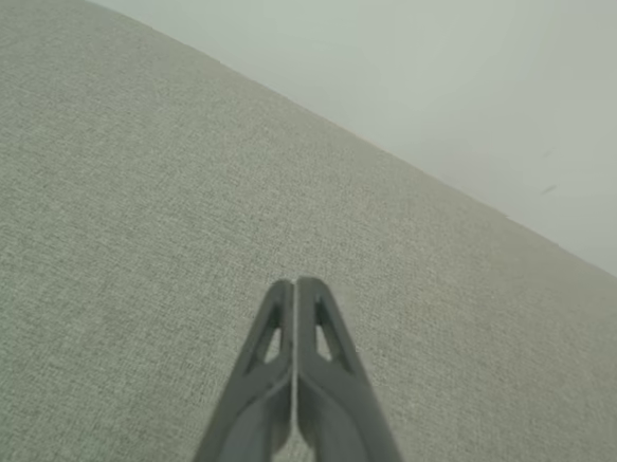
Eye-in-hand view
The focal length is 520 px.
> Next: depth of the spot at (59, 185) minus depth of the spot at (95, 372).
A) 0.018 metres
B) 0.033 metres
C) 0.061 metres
C) 0.061 metres
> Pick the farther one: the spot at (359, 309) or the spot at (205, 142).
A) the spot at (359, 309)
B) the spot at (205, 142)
B) the spot at (205, 142)
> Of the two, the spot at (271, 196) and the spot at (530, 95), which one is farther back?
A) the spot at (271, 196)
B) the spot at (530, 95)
B) the spot at (530, 95)
